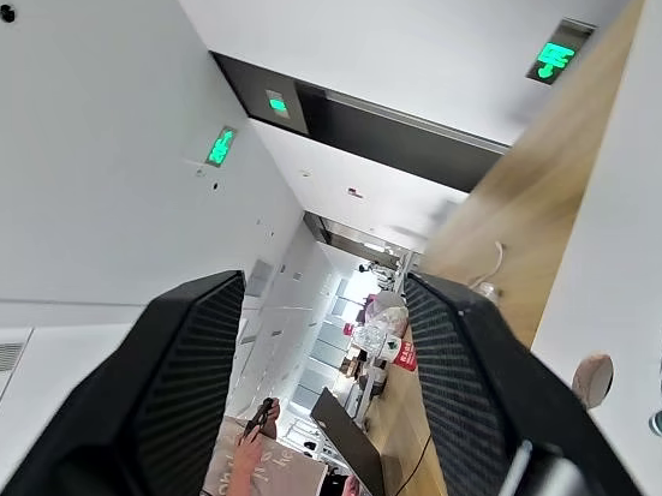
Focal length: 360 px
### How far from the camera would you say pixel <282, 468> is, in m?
1.171

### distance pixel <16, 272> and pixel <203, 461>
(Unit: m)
2.187

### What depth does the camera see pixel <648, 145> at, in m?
0.348

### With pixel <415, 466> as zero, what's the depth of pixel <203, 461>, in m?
-0.562

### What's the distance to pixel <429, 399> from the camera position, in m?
0.087

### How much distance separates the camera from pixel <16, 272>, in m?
1.710

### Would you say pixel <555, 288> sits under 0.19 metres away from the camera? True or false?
false

